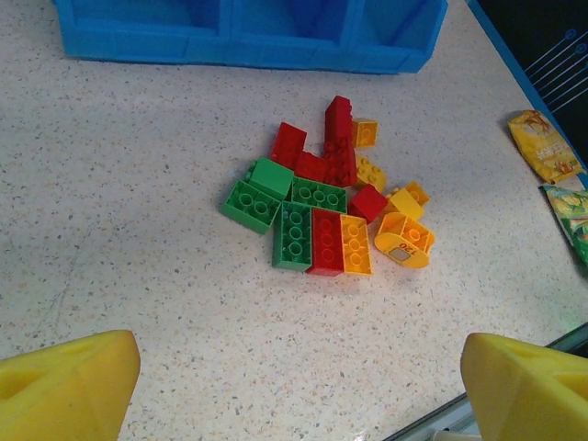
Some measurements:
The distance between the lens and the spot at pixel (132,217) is 31.3 cm.
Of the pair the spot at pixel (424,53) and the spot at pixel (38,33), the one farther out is the spot at pixel (424,53).
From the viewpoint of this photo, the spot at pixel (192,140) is 36.9 cm away.
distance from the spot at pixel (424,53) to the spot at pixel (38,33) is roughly 46.9 cm
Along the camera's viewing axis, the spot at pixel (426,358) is 36.7 cm out.
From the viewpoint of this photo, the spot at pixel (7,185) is 28.5 cm away.
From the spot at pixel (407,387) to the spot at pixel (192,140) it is 32.7 cm.
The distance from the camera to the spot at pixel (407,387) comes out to 34.5 cm.
